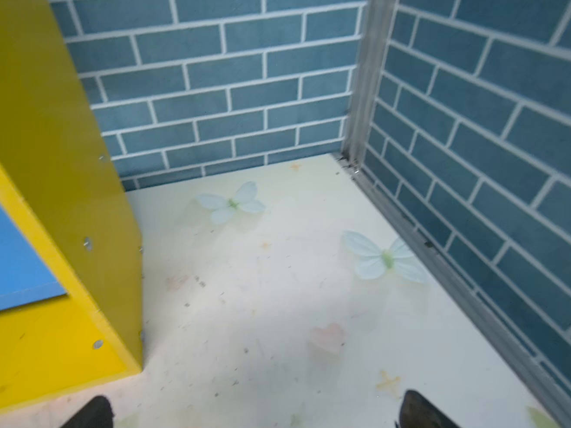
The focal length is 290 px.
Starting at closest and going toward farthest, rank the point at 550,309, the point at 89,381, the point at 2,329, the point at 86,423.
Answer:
the point at 86,423, the point at 89,381, the point at 2,329, the point at 550,309

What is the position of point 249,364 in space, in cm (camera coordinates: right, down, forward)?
(-3.8, 14.3, 28.3)

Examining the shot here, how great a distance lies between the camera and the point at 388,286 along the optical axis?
14.43 inches

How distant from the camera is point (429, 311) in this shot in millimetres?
345

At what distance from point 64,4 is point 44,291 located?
0.364 m

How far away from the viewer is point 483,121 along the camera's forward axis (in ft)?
1.230

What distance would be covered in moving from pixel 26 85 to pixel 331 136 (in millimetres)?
506

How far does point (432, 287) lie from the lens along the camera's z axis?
0.370 meters

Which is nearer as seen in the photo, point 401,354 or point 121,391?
point 121,391

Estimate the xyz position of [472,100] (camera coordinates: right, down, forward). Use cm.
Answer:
(21.3, -12.1, 38.4)

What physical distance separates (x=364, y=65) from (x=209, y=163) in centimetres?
30.6

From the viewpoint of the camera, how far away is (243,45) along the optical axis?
45.8 centimetres

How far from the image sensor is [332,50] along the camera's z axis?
20.17 inches

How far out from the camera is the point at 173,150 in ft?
1.655

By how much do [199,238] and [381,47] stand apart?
0.400m

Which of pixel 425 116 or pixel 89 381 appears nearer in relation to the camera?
pixel 89 381

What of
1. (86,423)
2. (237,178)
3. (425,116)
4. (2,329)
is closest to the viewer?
(86,423)

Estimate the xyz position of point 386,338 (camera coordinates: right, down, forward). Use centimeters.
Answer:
(10.4, 12.4, 31.6)

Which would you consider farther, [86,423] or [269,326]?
[269,326]

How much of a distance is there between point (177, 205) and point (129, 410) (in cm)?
28.4

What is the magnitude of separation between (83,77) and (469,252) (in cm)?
58.0

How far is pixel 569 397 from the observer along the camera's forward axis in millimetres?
322

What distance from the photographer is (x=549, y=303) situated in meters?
0.338
